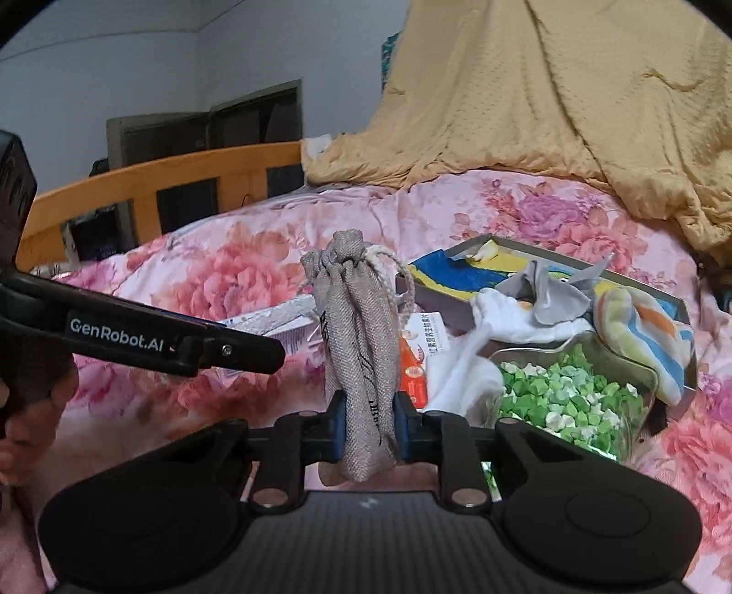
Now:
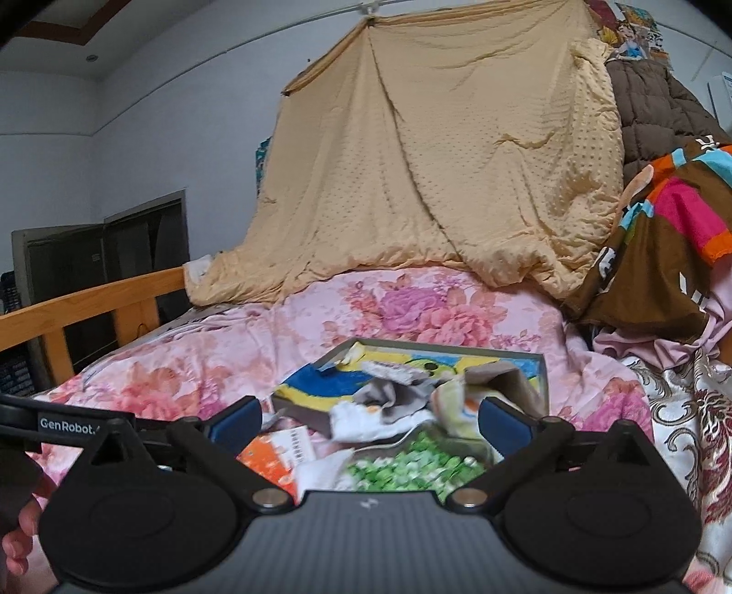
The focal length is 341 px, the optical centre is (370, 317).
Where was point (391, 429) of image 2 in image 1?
[548, 333]
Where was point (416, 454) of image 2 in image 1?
[572, 370]
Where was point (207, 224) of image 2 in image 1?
[324, 112]
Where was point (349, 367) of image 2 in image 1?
[480, 264]
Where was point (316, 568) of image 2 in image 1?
on the gripper
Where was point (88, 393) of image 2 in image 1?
[176, 251]
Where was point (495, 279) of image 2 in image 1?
[641, 209]
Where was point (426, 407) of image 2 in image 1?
[584, 316]
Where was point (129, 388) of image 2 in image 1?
[227, 247]
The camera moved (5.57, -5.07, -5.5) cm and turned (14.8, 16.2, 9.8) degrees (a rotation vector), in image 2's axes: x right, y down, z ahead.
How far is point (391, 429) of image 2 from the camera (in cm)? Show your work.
In image 1: (548, 333)
Lens distortion: too large to triangulate
Estimated depth ≈ 32.9 cm
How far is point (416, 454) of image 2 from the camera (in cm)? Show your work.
In image 1: (572, 370)
Lens distortion: too large to triangulate
Estimated depth ≈ 30.7 cm
